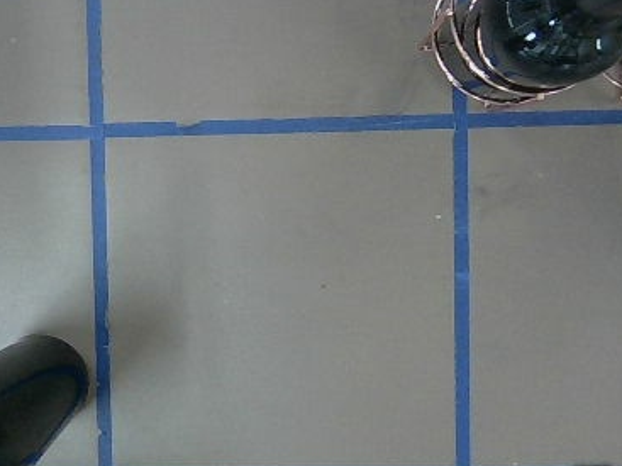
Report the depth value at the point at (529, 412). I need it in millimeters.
approximately 540 mm
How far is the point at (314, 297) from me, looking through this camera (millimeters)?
approximately 533 mm
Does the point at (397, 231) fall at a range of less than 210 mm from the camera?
no
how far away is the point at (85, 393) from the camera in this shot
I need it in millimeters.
approximately 535 mm
